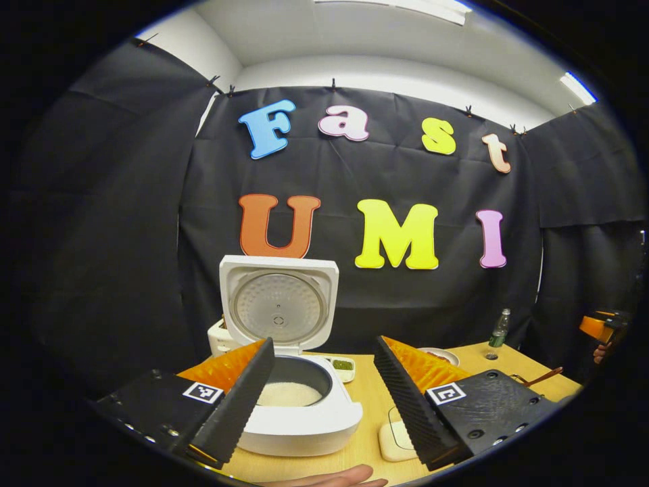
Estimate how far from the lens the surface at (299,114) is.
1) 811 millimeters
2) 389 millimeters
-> 1) 811 millimeters
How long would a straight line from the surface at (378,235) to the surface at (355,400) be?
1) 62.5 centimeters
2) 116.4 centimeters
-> 1) 62.5 centimeters
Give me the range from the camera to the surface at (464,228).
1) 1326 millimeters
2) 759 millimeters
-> 2) 759 millimeters
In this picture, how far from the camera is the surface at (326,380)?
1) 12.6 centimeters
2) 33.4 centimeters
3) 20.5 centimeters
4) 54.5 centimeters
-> 2) 33.4 centimeters
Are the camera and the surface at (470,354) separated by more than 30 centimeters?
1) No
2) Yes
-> 2) Yes
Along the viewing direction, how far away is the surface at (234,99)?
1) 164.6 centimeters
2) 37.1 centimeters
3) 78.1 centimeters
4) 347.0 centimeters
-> 3) 78.1 centimeters
